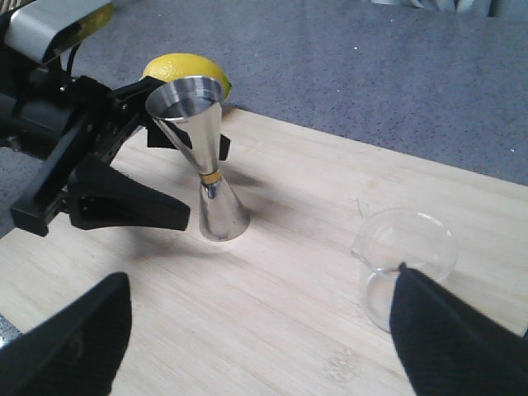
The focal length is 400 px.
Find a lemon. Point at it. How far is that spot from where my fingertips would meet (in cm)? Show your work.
Where the fingertips would meet: at (269, 298), depth ≈ 11.7 cm
Lemon: at (167, 68), depth ≈ 38.4 cm
Forward = object depth - fingertip depth = 38.4 - 11.7 = 26.7 cm
Right of the fingertips ≈ -9.5 cm
Down from the fingertips ≈ -14.7 cm
Straight-line distance = sqrt(forward^2 + right^2 + down^2) = sqrt(26.7^2 + (-9.5)^2 + (-14.7)^2) = 31.9 cm
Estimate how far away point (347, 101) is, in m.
0.445
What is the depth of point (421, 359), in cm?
10.2
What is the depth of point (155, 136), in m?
0.305
